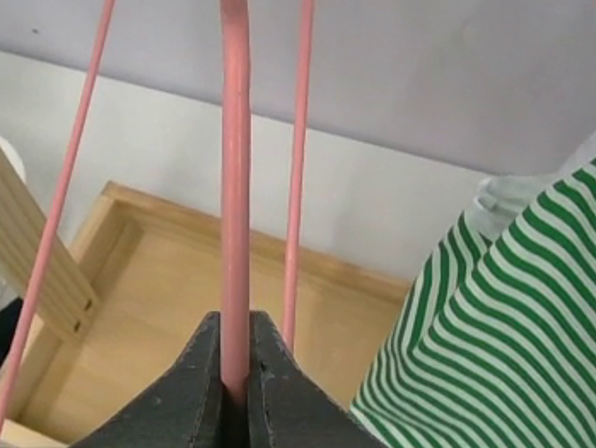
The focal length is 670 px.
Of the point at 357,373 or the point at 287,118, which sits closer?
the point at 357,373

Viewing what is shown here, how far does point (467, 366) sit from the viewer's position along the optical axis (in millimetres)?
342

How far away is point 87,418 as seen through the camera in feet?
1.80

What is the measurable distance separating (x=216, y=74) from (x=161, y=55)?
59mm

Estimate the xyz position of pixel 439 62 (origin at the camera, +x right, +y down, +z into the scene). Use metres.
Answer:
(0.118, -0.135, 0.571)

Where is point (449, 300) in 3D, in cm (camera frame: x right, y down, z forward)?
(7.4, 3.7, 33.2)

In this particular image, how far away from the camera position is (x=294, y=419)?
0.09m

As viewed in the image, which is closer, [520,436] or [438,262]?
[520,436]

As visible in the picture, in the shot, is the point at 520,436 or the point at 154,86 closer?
the point at 520,436

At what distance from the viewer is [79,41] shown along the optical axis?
0.69m

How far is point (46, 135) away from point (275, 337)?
2.060 ft

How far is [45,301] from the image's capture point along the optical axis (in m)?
0.49

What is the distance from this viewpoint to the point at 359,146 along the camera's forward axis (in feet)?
2.26

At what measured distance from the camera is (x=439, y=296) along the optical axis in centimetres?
35.7

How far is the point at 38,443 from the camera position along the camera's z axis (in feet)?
1.62

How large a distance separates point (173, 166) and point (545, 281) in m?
0.45

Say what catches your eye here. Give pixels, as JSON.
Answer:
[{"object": "pink hanger", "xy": [234, 142]}]
